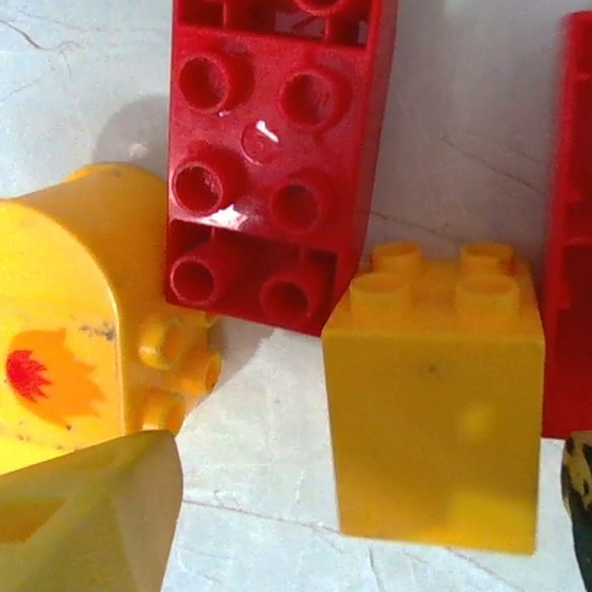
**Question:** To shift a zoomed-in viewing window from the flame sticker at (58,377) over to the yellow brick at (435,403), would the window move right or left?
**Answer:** right

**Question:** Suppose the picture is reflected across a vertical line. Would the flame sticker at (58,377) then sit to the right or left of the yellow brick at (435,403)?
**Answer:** right

